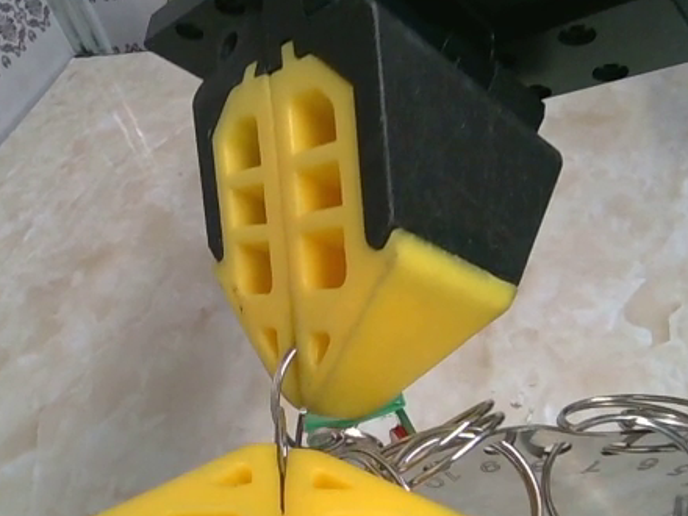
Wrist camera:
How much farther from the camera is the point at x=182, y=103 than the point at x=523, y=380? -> about 10.9 in
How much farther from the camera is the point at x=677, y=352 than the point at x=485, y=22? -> about 9.4 in
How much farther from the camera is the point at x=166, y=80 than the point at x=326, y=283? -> about 22.7 in
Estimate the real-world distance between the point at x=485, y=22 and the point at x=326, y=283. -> about 2.4 in
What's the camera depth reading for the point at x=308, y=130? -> about 4.2 in
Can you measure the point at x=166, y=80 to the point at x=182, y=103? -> about 2.5 in
